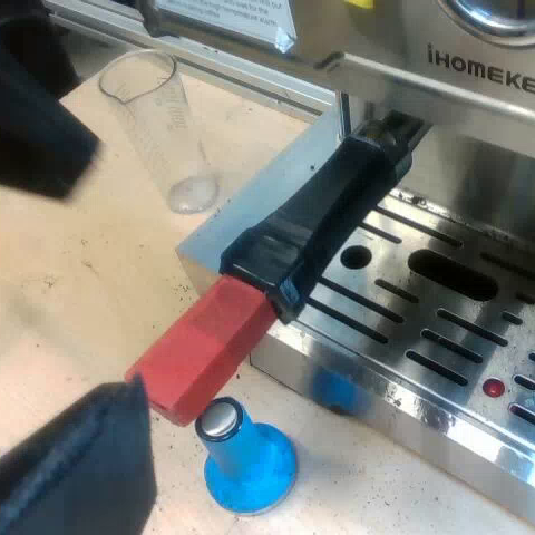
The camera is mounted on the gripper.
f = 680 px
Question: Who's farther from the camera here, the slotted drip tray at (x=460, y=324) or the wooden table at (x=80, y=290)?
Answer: The farther one is the wooden table.

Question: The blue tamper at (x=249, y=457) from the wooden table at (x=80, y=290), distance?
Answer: Straight line: 216 millimeters.

